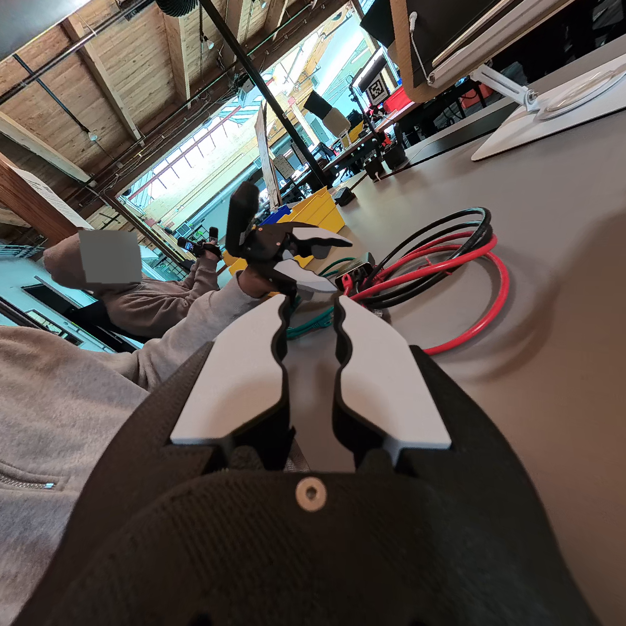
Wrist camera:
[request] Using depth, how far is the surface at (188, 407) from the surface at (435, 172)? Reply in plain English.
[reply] Straight-line distance, the surface at (188, 407) to the surface at (435, 172): 606 millimetres.
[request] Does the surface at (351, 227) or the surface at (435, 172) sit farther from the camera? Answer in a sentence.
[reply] As for the surface at (351, 227) and the surface at (435, 172), the farther away is the surface at (351, 227).
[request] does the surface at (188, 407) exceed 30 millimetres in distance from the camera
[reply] Yep
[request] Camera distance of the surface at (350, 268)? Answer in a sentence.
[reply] Relative to the camera, the surface at (350, 268) sits at a depth of 350 millimetres.
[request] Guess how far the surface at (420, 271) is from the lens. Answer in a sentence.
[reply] The camera sees the surface at (420, 271) at a depth of 200 millimetres.
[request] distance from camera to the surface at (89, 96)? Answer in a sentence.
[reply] The surface at (89, 96) has a depth from the camera of 3727 millimetres.
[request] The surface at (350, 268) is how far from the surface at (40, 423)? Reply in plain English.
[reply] Straight-line distance, the surface at (40, 423) to the surface at (350, 268): 354 millimetres.
